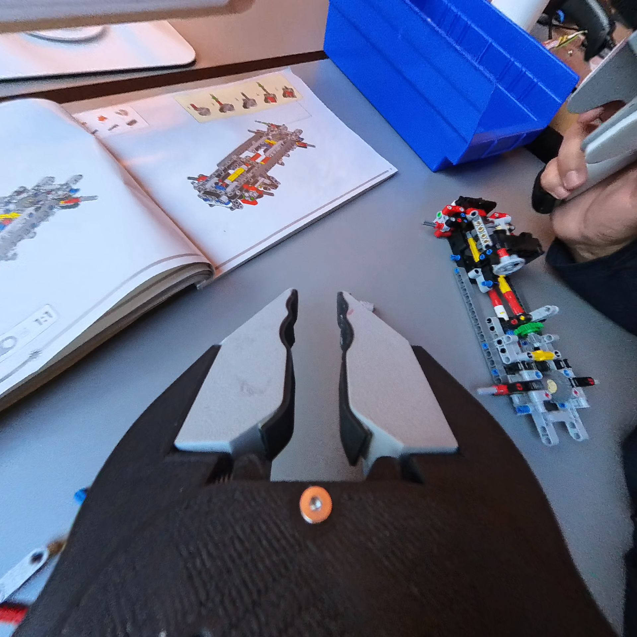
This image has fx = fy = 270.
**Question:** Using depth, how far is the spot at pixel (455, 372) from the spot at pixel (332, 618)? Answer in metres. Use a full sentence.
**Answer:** The vector from the spot at pixel (455, 372) to the spot at pixel (332, 618) has a length of 0.221 m.

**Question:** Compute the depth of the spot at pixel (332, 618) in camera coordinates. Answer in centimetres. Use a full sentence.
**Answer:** The depth of the spot at pixel (332, 618) is 3.8 cm.

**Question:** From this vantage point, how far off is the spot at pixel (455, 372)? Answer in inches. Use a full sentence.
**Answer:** The distance between the lens and the spot at pixel (455, 372) is 9.0 in.

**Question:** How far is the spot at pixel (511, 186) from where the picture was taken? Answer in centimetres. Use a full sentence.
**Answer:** The spot at pixel (511, 186) is at a depth of 38.7 cm.

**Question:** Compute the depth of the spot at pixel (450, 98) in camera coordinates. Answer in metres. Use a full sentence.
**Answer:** Seen from the camera, the spot at pixel (450, 98) lies at a depth of 0.290 m.

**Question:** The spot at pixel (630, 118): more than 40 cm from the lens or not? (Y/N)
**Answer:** N

